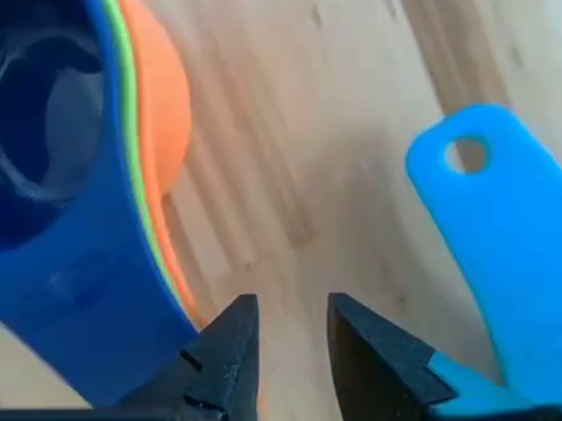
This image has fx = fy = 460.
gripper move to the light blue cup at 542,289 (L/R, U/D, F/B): right by 0.06 m, then up by 0.00 m, then forward by 0.00 m
